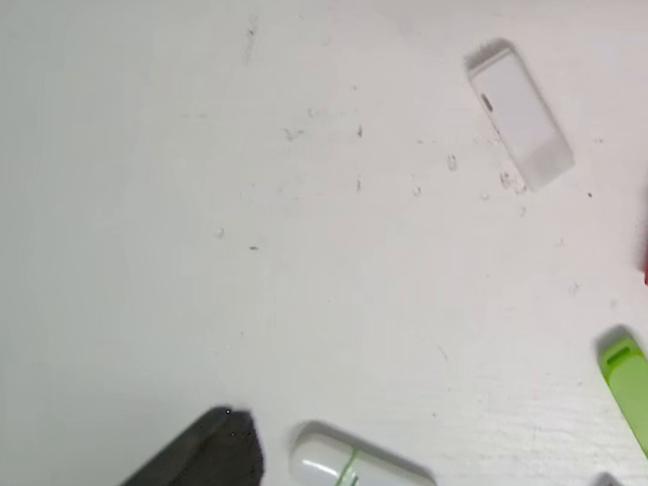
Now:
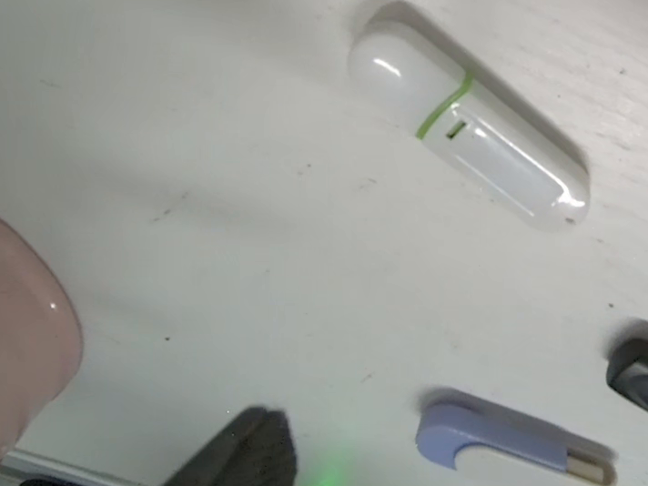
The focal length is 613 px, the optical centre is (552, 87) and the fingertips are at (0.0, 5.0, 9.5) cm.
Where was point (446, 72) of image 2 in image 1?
[341, 451]
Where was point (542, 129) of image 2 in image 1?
[401, 464]
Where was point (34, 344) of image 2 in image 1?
out of view
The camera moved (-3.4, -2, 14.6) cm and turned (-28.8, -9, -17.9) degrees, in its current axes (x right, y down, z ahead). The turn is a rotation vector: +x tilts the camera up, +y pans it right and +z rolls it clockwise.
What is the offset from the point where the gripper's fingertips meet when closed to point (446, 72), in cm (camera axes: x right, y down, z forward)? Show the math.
Match in image 1: (341, 451)
Lens distortion: small, but non-square pixels can throw off triangulation
Estimated depth ≈ 12.3 cm
Right of the camera = (x - centre x) · depth / focal length = (446 - 552) · 12.3 / 613 = -2.1 cm
Down from the camera = (y - centre y) · depth / focal length = (72 - 87) · 12.3 / 613 = -0.3 cm
Offset = (right, down, depth) - fingertips = (-2.1, -0.3, 12.3) - (0.0, 5.0, 9.5) = (-2.1, -5.3, 2.8) cm
Between the fingers? no
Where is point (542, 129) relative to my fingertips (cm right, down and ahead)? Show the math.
Match in image 1: (401, 464)
Lens distortion: small, but non-square pixels can throw off triangulation
Estimated depth ≈ 12.9 cm
Right of the camera = (x - centre x) · depth / focal length = (542 - 552) · 12.9 / 613 = -0.2 cm
Down from the camera = (y - centre y) · depth / focal length = (129 - 87) · 12.9 / 613 = 0.9 cm
Offset = (right, down, depth) - fingertips = (-0.2, 0.9, 12.9) - (0.0, 5.0, 9.5) = (-0.2, -4.1, 3.4) cm
Between the fingers? no
